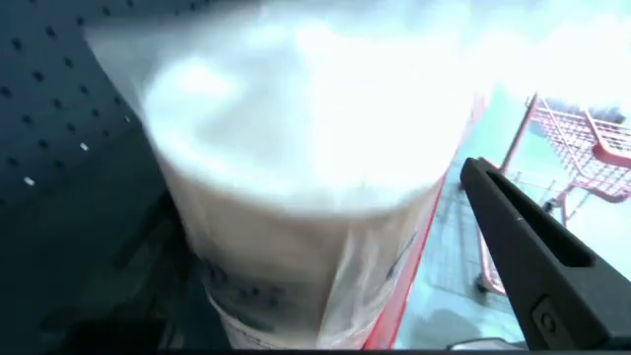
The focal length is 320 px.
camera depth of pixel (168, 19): 14.5 inches
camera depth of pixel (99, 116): 12.8 inches
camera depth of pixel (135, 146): 13.4 inches
